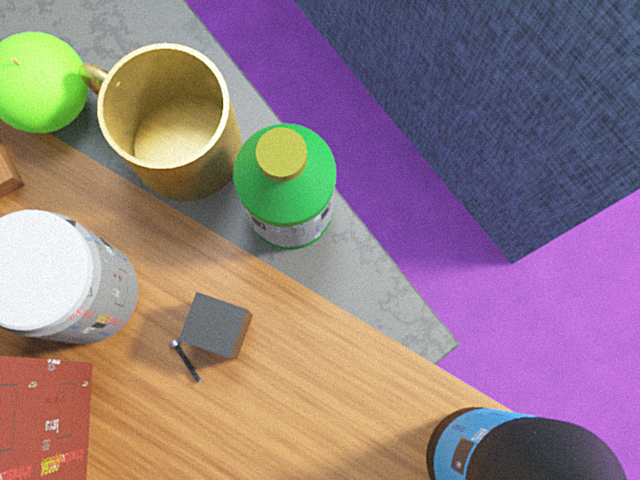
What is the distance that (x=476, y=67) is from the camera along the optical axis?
3.377ft

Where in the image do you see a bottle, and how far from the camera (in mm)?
[286,185], 465 mm

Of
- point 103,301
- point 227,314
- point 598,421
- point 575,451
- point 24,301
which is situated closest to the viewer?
point 575,451

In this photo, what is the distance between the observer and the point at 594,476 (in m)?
0.332

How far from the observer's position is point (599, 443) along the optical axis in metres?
0.374

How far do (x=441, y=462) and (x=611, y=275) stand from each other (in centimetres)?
106.9

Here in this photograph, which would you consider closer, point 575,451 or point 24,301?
point 575,451

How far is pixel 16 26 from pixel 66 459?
1.149ft

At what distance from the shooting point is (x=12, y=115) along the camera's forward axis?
554mm

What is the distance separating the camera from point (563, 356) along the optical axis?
141.8cm

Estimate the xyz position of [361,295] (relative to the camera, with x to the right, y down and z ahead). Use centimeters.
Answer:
(3.2, 4.3, 58.3)

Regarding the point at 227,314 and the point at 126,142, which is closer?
the point at 227,314

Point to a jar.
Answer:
(62, 280)

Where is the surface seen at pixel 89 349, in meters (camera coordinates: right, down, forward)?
(-0.174, 0.083, 0.574)

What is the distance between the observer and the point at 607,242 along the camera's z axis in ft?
4.781

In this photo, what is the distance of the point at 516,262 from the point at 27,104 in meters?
1.086

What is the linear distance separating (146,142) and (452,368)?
0.953 m

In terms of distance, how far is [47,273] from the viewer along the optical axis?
45.7cm

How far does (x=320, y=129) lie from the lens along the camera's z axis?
1.497 meters
